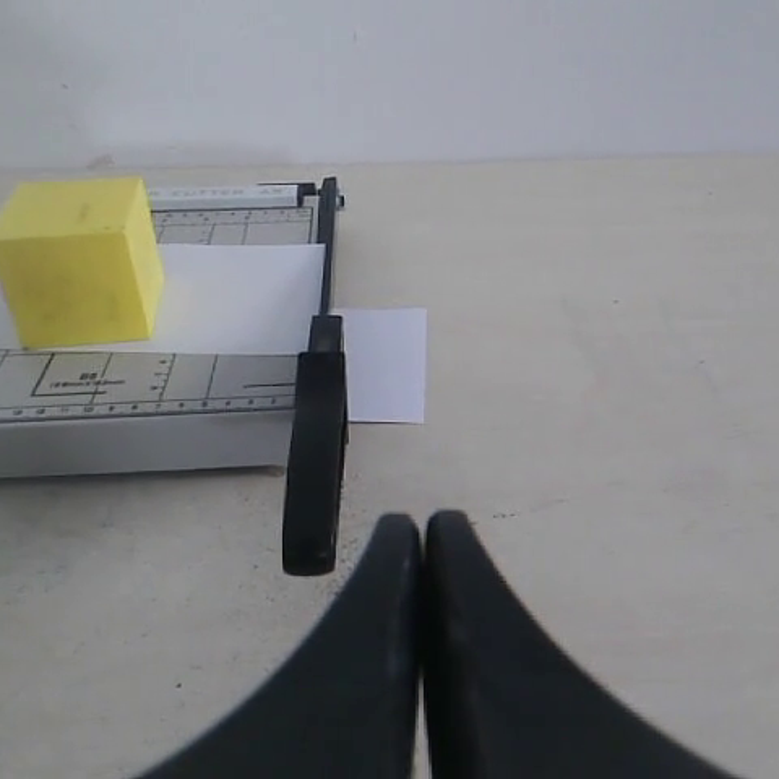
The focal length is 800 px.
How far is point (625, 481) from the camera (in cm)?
37.2
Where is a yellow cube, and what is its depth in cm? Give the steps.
Position in the image: (73, 250)
Edge pixels: (70, 181), (79, 345)
Size in pixels = √((79 - 70)² + (345 - 181)²) = 164 px
Real size ≈ 8.1 cm
Distance = focal length × real size / size in pixels = 800 × 8.1 / 164 = 39.5 cm
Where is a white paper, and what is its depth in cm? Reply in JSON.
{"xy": [387, 340], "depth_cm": 46.2}
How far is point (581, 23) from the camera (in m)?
0.603
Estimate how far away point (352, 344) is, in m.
0.459
